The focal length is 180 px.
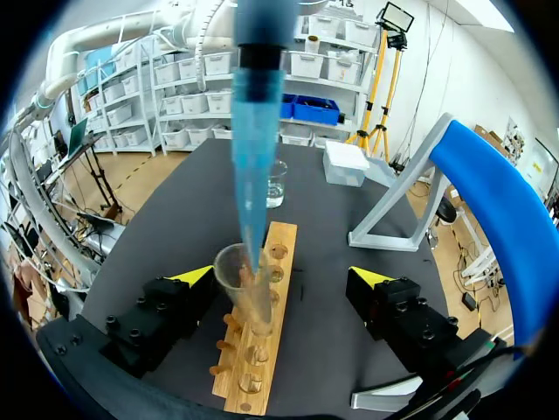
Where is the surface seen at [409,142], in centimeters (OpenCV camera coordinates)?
(169.2, -83.5, 195.3)

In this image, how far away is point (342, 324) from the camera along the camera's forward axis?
0.216 metres

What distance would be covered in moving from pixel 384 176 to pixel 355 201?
0.128 m

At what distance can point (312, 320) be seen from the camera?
221mm

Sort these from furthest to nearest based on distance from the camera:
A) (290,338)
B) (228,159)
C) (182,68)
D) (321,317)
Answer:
(182,68)
(228,159)
(321,317)
(290,338)

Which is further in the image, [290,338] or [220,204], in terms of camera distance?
[220,204]

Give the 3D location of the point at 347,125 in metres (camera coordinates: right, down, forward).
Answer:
(0.628, -0.773, 1.620)

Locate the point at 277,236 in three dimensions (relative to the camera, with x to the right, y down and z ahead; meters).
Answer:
(-0.007, 0.040, 0.227)

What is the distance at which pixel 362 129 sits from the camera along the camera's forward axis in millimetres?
1508

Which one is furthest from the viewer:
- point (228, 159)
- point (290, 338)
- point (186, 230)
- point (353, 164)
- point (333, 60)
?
point (333, 60)

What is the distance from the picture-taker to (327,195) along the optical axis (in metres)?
0.431

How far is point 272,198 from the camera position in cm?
36.8

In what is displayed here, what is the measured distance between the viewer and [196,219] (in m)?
0.347

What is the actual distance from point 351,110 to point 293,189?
1999mm

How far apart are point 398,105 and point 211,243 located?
2430 millimetres

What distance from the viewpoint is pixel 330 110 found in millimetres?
1460

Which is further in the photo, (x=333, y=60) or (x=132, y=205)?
(x=132, y=205)

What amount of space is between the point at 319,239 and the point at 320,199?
0.370 ft

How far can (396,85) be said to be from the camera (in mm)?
1531

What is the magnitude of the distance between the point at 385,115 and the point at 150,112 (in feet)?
9.916

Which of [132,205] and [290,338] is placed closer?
[290,338]

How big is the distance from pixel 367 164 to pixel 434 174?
0.227 metres

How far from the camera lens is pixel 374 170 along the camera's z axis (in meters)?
0.515
